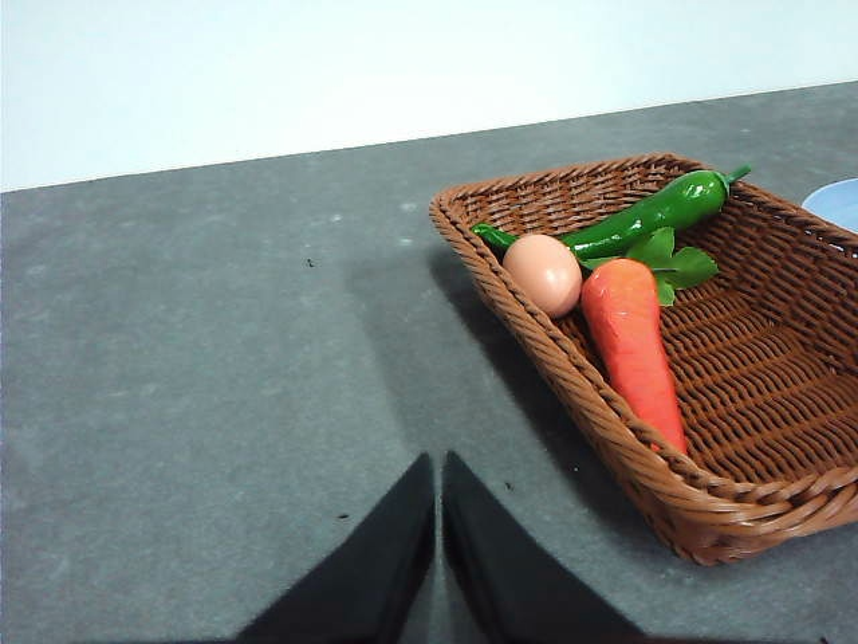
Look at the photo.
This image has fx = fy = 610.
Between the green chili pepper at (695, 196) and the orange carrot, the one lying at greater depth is the green chili pepper.
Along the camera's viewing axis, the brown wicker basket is 12.8 inches out.
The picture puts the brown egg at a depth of 13.6 inches.
